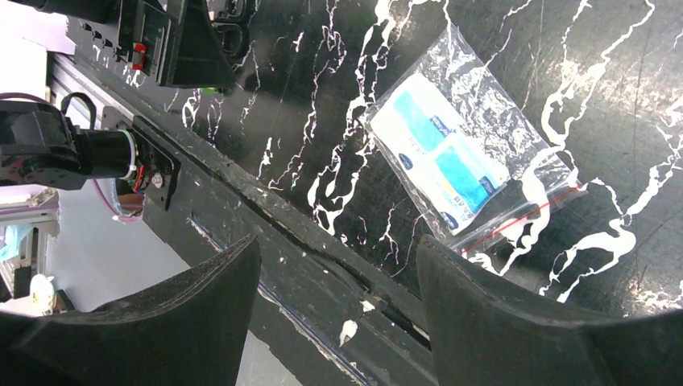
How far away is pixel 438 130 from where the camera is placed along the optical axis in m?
0.225

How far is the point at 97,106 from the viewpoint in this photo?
534 mm

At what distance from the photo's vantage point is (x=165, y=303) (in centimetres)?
7.6

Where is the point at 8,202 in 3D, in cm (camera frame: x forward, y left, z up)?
(63.8, 61.6, -1.0)

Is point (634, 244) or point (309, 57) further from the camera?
point (309, 57)

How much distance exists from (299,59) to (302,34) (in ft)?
0.068

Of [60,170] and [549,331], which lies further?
[60,170]

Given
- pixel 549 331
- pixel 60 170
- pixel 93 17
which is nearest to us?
pixel 549 331

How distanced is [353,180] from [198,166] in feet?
0.712

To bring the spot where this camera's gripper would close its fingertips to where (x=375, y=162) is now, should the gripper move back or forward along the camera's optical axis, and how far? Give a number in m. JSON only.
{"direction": "forward", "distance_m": 0.114}

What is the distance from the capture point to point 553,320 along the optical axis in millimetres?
57

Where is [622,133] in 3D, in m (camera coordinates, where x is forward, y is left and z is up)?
(0.179, -0.146, 0.033)

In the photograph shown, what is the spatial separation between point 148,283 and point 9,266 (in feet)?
1.981

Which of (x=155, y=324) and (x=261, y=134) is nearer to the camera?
(x=155, y=324)

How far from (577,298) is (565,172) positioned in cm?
7.3

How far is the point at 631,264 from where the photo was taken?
182 millimetres

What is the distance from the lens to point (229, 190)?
0.374 metres

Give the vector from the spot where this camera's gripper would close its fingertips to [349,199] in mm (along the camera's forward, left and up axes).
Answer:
(131, -14, 15)

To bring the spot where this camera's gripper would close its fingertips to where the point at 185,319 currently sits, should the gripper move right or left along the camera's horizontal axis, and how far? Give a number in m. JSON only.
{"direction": "left", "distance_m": 0.027}

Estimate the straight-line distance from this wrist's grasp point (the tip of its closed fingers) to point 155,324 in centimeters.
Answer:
8.9

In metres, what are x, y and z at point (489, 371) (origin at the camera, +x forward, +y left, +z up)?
(0.075, -0.032, -0.038)

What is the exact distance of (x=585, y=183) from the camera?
0.190 meters

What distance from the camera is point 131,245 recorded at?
1.665ft

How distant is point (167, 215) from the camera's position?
442 mm

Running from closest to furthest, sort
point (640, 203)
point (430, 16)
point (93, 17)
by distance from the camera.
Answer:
point (640, 203) → point (430, 16) → point (93, 17)

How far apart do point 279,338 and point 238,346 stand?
0.243 meters

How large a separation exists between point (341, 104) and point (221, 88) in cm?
12.5
